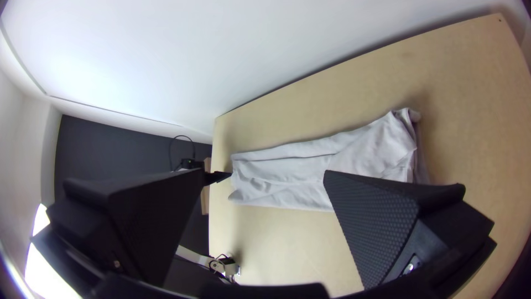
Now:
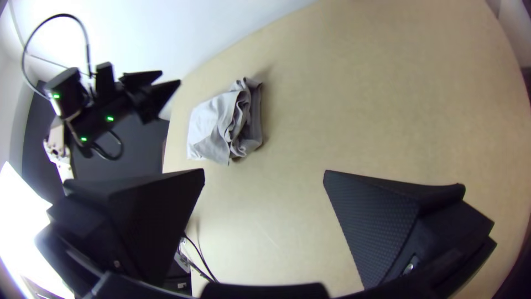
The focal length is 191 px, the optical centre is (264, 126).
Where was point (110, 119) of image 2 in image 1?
hidden
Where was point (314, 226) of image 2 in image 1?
hidden
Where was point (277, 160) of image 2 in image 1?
[334, 222]
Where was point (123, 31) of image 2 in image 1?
[151, 80]
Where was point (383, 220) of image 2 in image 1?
on the gripper
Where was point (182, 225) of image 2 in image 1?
on the gripper
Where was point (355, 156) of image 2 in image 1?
hidden
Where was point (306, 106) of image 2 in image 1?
hidden
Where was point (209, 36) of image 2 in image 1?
[249, 82]
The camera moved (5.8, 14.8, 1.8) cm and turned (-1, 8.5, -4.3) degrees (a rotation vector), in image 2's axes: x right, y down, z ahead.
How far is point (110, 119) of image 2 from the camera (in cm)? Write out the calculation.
Match in image 1: hidden, so can't triangulate
Depth by eye ≈ 22.6 cm
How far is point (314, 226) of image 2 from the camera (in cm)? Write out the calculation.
Match in image 1: hidden, so can't triangulate
Depth by eye ≈ 28.1 cm
